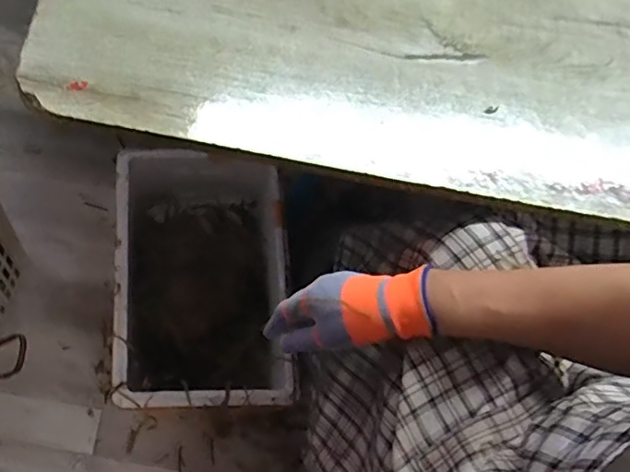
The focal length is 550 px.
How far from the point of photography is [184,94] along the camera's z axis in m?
0.478

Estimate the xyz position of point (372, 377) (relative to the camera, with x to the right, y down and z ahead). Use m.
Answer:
(0.054, 0.145, 0.567)

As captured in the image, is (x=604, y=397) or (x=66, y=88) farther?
(x=66, y=88)

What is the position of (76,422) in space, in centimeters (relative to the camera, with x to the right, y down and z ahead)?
(-38.9, 30.5, 81.6)

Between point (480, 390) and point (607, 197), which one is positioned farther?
point (607, 197)

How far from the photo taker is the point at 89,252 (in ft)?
3.118

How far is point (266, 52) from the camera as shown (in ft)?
1.707

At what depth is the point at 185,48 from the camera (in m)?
0.498

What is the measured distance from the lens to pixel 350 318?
1.542 feet

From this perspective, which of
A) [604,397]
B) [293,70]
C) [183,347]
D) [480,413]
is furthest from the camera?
[183,347]

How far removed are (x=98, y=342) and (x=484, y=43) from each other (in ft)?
2.320

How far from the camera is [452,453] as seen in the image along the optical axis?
1.430 ft

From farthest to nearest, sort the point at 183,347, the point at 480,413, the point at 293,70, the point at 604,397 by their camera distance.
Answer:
the point at 183,347 → the point at 293,70 → the point at 480,413 → the point at 604,397

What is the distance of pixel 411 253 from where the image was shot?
0.545m

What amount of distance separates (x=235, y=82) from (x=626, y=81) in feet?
1.220

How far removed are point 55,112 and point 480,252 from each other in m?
0.379

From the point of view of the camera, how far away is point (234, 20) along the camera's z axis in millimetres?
525

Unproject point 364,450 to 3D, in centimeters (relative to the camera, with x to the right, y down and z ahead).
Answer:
(4.6, 21.2, 54.4)

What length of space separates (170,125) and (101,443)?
60.1 centimetres

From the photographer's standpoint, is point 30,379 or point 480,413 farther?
point 30,379

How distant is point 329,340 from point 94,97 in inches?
11.47

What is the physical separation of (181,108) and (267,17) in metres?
0.132

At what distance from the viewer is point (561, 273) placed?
0.447 m
